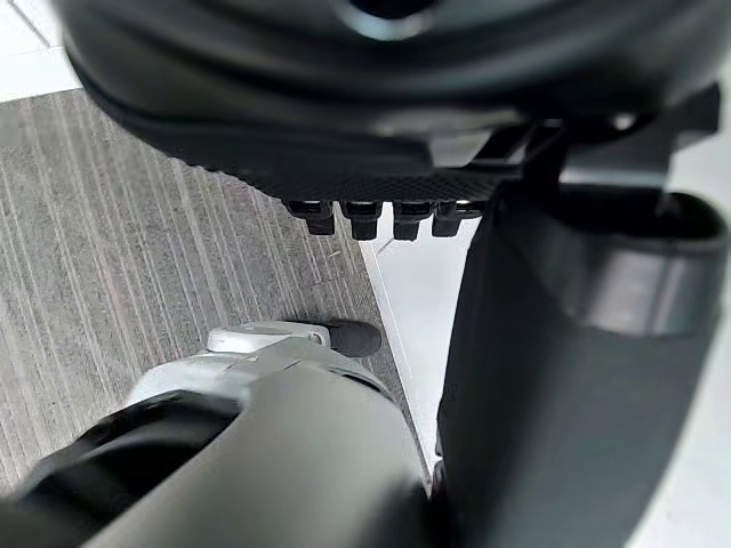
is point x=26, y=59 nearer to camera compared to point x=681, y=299 no
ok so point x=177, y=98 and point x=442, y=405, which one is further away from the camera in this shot point x=442, y=405
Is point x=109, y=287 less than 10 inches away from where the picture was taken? no
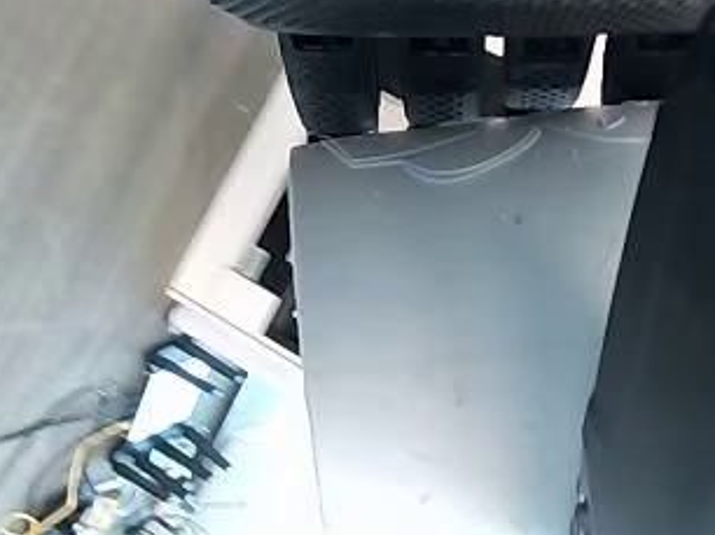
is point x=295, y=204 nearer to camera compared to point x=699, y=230 no
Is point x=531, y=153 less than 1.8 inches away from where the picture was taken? no
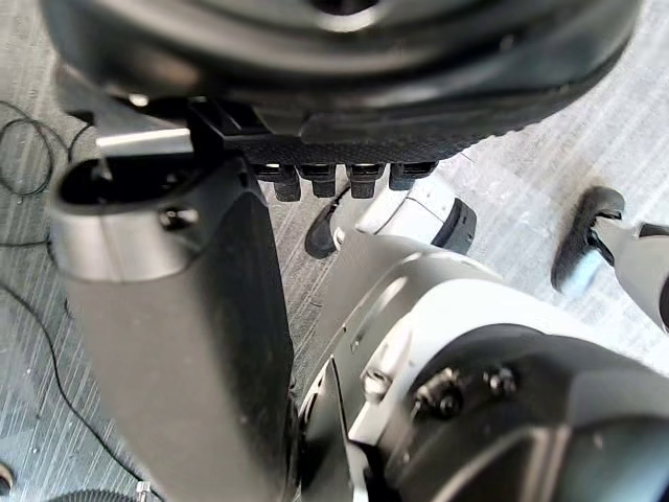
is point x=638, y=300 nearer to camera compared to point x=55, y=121 yes
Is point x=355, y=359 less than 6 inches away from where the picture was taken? yes
